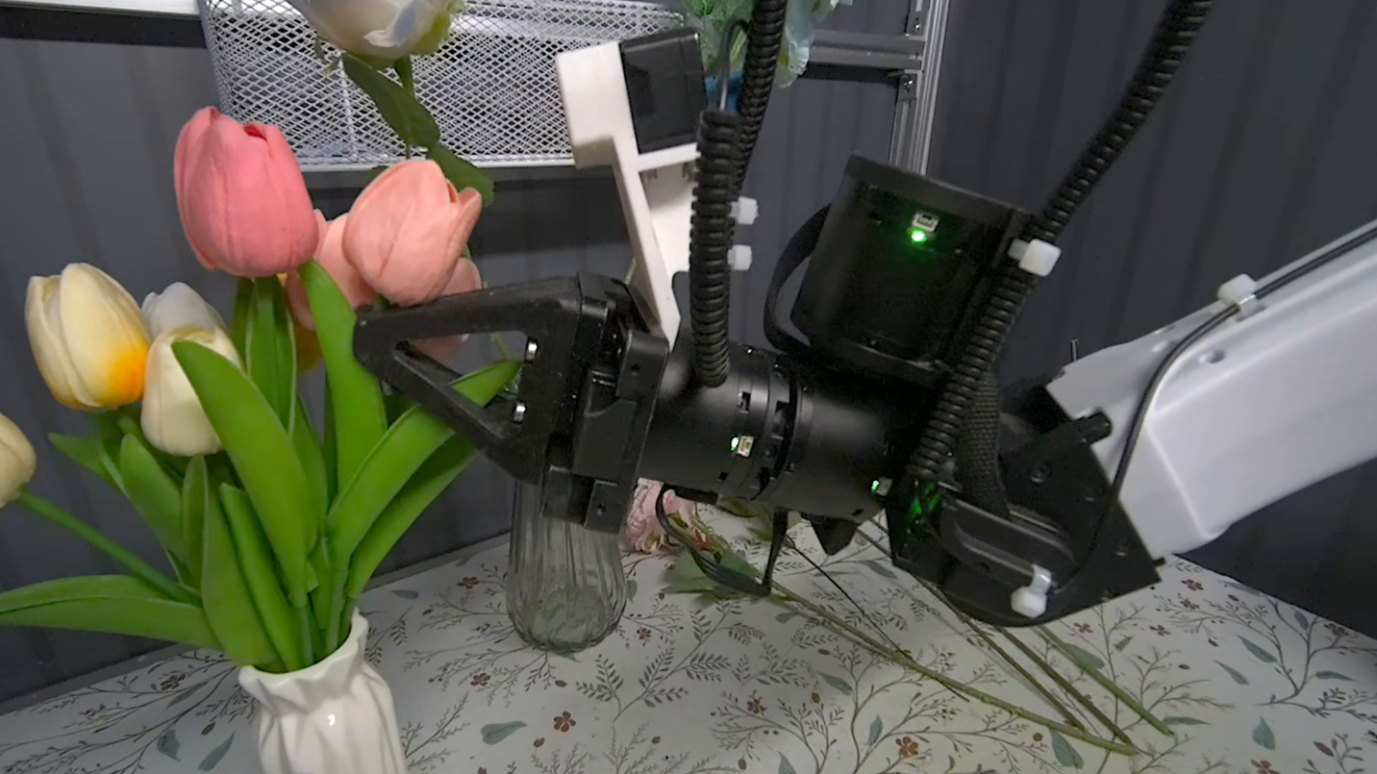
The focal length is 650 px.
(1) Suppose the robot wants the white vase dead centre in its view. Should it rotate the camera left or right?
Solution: left
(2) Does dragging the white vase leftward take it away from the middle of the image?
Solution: yes
